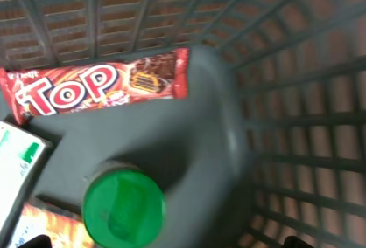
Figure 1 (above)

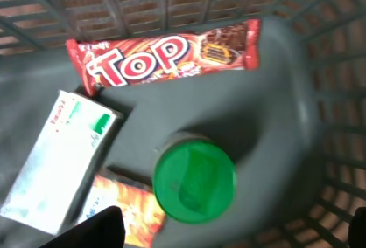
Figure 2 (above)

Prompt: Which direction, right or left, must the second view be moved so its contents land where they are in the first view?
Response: Left

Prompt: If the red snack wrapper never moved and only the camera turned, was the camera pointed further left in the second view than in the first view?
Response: Yes

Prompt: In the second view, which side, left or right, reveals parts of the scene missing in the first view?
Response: Left

